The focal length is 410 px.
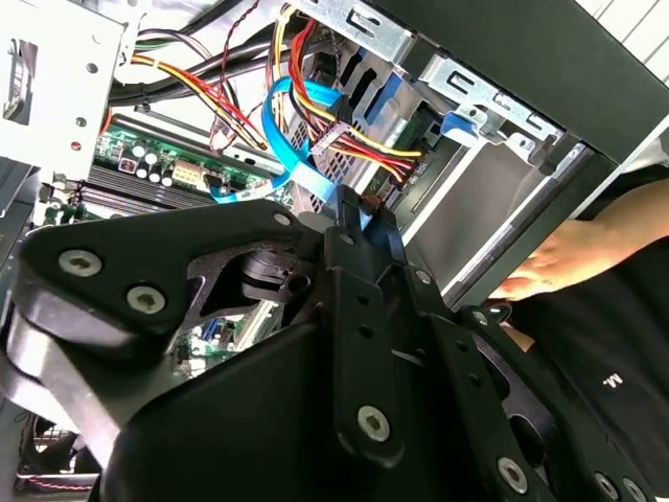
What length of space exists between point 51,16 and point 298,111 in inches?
3.29

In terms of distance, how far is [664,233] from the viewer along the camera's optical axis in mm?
480

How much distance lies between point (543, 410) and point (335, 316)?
0.189 ft

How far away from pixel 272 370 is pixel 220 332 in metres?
0.390

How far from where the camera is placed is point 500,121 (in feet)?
0.643

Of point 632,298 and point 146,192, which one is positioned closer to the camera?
point 146,192

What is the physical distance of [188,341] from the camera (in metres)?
0.453

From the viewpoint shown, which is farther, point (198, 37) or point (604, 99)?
point (198, 37)

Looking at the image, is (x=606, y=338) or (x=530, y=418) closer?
(x=530, y=418)

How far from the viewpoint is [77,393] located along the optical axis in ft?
0.213

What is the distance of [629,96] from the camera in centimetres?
17.6

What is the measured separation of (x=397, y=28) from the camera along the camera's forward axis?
14.0 centimetres

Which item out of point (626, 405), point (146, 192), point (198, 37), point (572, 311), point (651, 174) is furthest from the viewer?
point (651, 174)

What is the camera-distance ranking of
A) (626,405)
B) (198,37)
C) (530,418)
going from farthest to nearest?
(626,405) > (198,37) > (530,418)

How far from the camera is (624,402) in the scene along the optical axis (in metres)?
0.560

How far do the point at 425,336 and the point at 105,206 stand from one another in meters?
0.300

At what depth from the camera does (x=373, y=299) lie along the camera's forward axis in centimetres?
9.5

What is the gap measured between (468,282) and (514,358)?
5.28 inches

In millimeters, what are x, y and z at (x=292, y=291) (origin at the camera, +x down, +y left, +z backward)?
(12, 11, -115)

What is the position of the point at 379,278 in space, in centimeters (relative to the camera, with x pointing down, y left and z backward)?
(0.9, -1.5, -13.0)

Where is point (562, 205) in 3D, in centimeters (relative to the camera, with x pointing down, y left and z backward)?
(-2.2, -11.8, -21.1)

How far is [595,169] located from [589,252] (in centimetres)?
30.3

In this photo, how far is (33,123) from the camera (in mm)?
139
